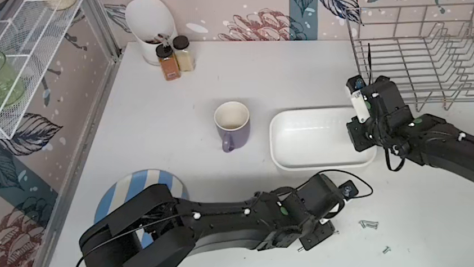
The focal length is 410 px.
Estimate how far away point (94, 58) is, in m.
1.197
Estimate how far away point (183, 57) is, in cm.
113.7
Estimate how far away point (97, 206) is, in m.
0.914
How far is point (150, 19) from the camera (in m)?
1.121
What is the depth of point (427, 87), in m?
1.122
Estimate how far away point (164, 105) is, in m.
1.110
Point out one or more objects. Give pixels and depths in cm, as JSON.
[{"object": "white storage box", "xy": [301, 138], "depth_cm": 103.4}, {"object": "metal dish rack", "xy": [449, 56], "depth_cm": 112.9}, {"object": "white utensil holder", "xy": [153, 21], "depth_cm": 112.9}, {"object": "purple mug", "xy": [231, 118], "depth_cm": 98.8}, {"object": "orange spice bottle", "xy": [171, 69], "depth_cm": 113.0}, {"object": "yellow spice bottle", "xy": [186, 61], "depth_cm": 114.7}]
